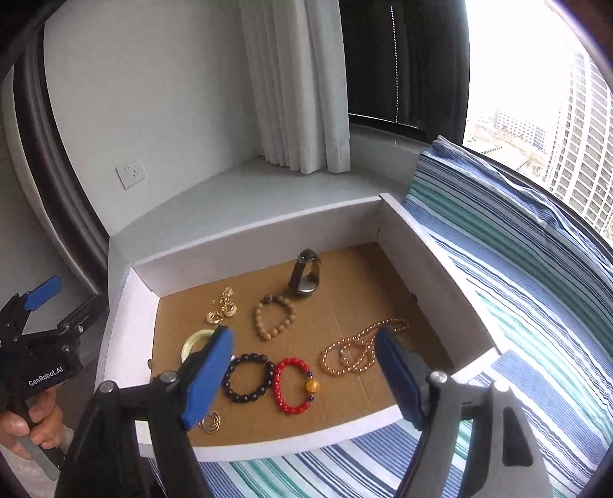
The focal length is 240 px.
[request] Using depth, how far is the white box at pixel x=245, y=238 from the surface at x=154, y=189? Reply in plain English.
[reply] The white box at pixel x=245, y=238 and the surface at x=154, y=189 are 57.5 cm apart.
[request] How much distance separates the camera from the white box at pixel x=245, y=238? Reply in plain English.
[reply] Measured from the camera, the white box at pixel x=245, y=238 is 37.0 cm away.
[request] Which has the larger depth value, the surface at x=154, y=189 or the surface at x=251, y=71? Reply in plain English.
[reply] Of the surface at x=154, y=189 and the surface at x=251, y=71, the more distant from the viewpoint is the surface at x=154, y=189.
[request] Based on this photo, what's the distance between the surface at x=236, y=246 and the surface at x=251, y=71? Reply in plain English.
[reply] In the real scene, the surface at x=236, y=246 and the surface at x=251, y=71 are separated by 62.2 cm, point to point.
